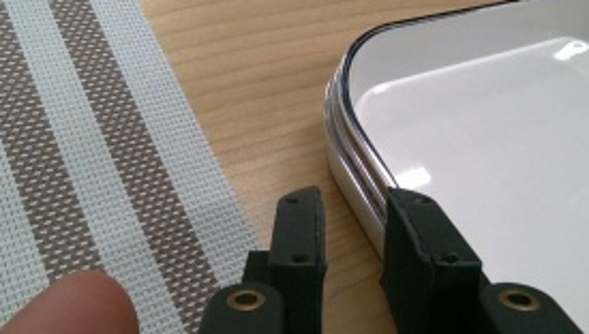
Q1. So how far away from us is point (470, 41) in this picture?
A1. It's about 16.5cm away.

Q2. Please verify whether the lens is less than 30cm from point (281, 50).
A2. Yes.

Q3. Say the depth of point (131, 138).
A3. It's 12.9cm away.

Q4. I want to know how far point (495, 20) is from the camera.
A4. The camera is 16.4cm from point (495, 20).

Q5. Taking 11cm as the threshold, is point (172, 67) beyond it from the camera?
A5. Yes.

